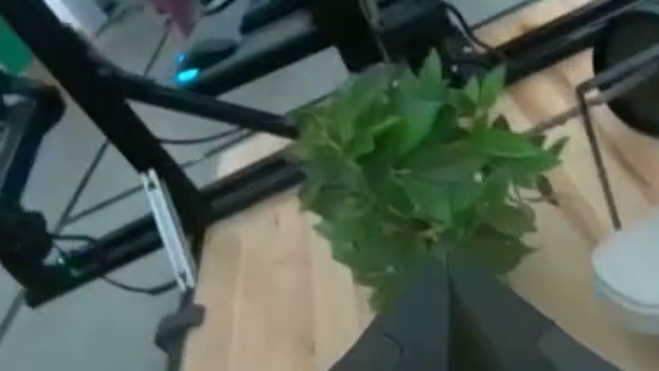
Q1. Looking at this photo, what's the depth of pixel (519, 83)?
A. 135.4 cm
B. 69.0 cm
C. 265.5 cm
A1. B.

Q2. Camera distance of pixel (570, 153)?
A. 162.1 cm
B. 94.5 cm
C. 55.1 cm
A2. C.

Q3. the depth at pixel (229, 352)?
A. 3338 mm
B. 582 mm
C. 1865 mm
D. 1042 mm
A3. B.

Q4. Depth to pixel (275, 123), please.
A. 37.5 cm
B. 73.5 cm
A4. B.

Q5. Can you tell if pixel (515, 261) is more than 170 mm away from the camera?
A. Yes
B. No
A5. A.

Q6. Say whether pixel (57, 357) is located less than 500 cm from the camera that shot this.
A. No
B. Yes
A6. B.

